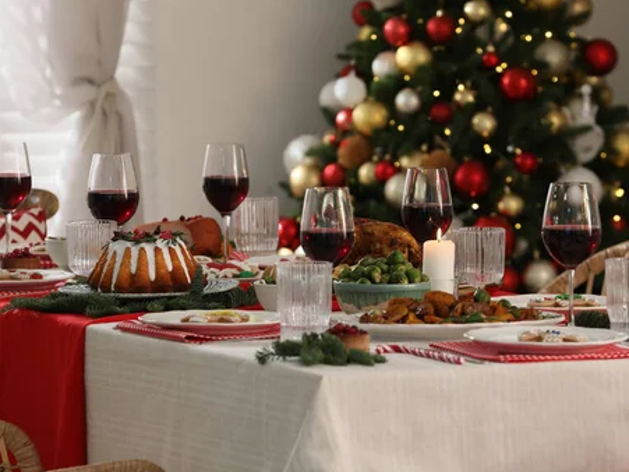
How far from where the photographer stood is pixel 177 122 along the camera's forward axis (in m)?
7.57

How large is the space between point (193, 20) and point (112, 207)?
379cm

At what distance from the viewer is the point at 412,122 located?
726 cm

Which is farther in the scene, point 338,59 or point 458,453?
point 338,59

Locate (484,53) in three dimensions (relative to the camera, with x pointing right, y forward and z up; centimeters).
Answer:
(59, 714, 63)

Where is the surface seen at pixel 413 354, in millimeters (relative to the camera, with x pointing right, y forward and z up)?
(122, 2537, -146)

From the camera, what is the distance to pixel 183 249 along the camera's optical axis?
11.1ft

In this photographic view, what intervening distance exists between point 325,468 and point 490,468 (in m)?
0.25

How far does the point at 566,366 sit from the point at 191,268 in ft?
3.57

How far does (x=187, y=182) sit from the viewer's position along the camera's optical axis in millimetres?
7570

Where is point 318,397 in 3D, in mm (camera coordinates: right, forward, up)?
(5, 2264, -178)

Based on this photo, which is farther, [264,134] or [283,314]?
[264,134]

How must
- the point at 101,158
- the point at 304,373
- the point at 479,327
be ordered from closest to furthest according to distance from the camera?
the point at 304,373 < the point at 479,327 < the point at 101,158

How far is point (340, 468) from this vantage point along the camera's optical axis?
226 cm

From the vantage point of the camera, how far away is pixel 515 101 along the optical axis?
23.3 feet

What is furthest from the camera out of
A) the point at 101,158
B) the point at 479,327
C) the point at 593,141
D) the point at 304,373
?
the point at 593,141

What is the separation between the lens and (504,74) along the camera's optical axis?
23.1ft

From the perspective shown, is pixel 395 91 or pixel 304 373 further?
pixel 395 91

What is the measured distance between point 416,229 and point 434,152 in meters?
3.69

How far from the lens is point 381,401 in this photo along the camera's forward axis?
2.33 metres

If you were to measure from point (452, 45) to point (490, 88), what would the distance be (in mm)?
347

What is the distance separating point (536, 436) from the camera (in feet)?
7.95

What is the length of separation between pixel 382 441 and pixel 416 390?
7cm
